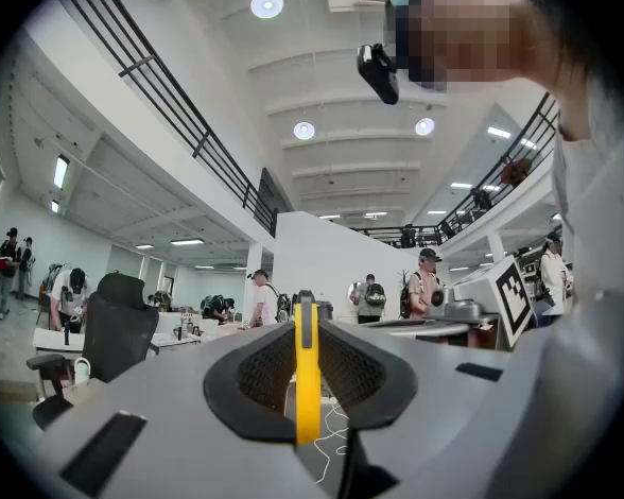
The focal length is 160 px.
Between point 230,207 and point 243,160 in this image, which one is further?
point 243,160

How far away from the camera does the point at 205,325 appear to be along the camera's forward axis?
8.221 feet

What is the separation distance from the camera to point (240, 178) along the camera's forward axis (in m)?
3.19

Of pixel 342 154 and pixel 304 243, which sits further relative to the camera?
pixel 342 154

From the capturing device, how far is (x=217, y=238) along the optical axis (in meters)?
3.89

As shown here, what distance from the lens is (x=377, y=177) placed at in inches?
238.66

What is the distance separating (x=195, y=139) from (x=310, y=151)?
13.527 feet

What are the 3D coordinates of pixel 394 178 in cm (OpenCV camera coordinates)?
(351.5, -298.5, 605.5)

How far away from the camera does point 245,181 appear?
3297 millimetres

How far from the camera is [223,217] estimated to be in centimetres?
236.8

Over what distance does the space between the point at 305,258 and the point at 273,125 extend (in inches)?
167.74

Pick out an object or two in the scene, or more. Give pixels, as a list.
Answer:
- yellow utility knife (305, 379)

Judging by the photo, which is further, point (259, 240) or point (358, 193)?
point (358, 193)

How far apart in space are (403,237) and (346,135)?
4.18m

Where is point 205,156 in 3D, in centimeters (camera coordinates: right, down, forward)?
(-174.0, -152.5, 208.0)

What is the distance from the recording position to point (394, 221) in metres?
8.39

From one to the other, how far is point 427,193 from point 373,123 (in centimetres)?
391.3

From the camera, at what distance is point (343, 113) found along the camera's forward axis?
12.656 feet
